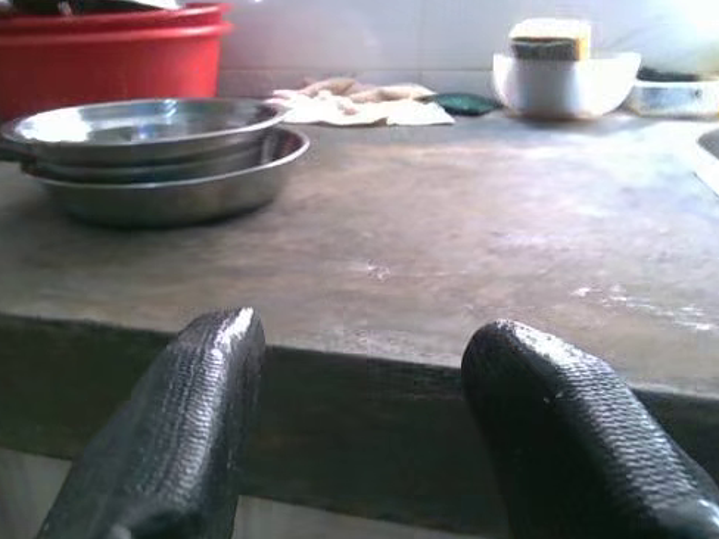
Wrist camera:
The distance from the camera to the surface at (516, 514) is 0.08 metres.
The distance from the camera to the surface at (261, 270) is 0.28 metres.
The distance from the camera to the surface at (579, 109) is 0.60 metres.
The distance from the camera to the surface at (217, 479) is 0.06 metres.
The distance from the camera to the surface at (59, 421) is 0.26 metres.
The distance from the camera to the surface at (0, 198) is 0.38 metres.
